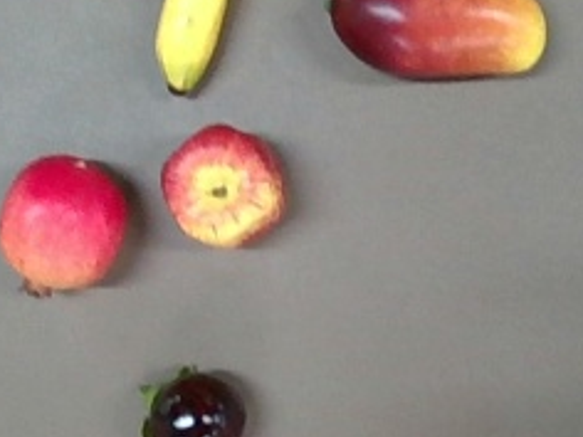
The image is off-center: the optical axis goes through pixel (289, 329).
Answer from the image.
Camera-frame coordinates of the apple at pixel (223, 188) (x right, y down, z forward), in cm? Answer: (-3.7, -7.9, 53.8)
